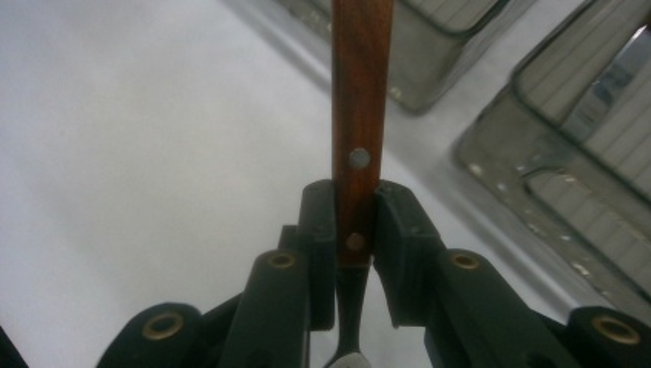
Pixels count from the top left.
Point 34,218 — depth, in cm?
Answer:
19.5 cm
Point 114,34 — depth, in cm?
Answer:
21.9 cm
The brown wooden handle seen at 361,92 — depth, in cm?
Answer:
7.6 cm
